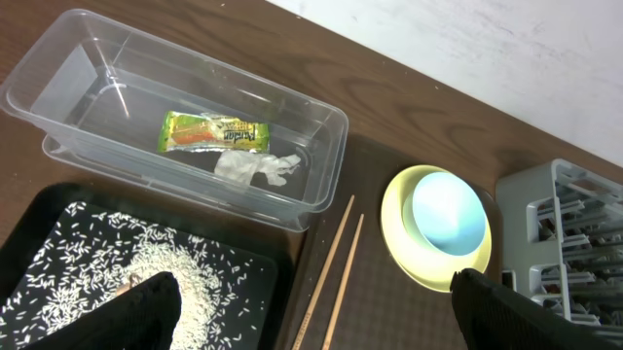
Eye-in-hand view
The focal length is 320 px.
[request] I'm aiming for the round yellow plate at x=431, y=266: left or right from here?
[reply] right
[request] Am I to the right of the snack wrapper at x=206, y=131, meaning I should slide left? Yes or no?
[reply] yes
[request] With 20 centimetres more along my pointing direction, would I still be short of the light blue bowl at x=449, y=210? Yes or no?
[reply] yes
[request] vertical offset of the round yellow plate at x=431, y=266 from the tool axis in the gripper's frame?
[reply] down by 24.3 centimetres
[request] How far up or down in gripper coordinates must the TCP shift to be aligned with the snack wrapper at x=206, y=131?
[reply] down by 5.7 centimetres
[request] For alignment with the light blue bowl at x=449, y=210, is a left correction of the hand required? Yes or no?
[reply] no
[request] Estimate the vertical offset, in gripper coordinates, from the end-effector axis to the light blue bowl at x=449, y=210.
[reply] down by 18.6 centimetres
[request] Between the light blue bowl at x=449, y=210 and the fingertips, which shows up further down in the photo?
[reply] the fingertips
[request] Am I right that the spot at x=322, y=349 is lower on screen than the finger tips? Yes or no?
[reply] yes
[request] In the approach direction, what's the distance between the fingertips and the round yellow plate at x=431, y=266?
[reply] ~27.6 centimetres
